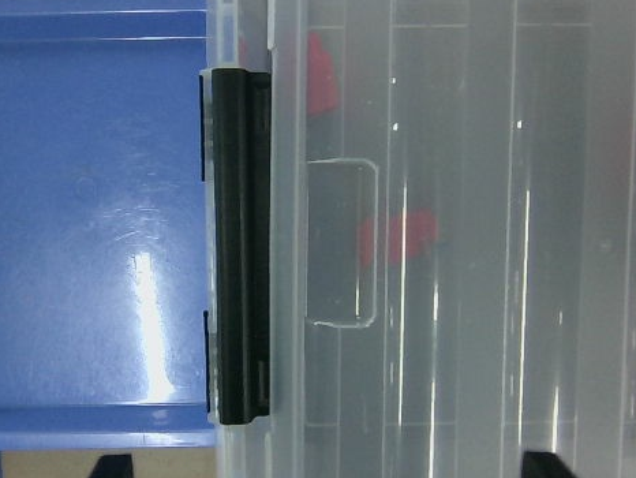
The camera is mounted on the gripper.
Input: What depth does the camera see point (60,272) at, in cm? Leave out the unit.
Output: 48.1
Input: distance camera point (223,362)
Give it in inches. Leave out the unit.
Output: 12.5
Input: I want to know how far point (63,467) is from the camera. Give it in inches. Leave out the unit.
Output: 19.5
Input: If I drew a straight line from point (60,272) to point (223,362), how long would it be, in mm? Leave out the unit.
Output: 227
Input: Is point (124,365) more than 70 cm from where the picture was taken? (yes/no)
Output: no
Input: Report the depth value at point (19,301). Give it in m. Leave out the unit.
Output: 0.482
